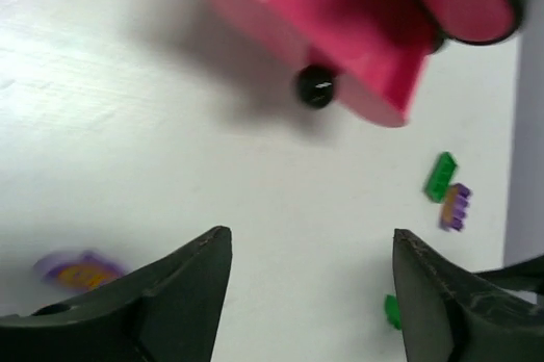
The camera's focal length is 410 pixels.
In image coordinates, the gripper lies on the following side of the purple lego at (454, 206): left.
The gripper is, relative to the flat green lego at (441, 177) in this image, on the left.
